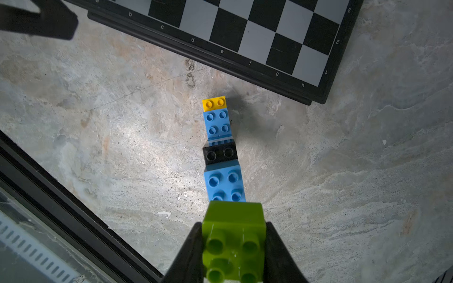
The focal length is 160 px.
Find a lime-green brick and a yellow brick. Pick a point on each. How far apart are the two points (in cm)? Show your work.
Lime-green brick: pixel (233, 228), depth ≈ 8.1 cm
Yellow brick: pixel (214, 103), depth ≈ 21.9 cm
Offset across the image ≈ 9.1 cm
Depth offset = 21.9 - 8.1 = 13.8 cm
Distance = √(offset across the image² + depth offset²) = √(9.1² + 13.8²) = 16.5 cm
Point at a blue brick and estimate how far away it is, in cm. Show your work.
Location: (222, 174)
Edge pixels: (206, 186), (242, 180)
Apparent size = √((242 - 206)² + (186 - 180)²) = 36 px
Actual size ≈ 3.3 cm
Depth = focal length × actual size / apparent size = 160 × 3.3 / 36 = 14.7 cm
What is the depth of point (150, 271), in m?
0.299
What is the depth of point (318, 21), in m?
0.228
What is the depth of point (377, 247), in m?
0.340
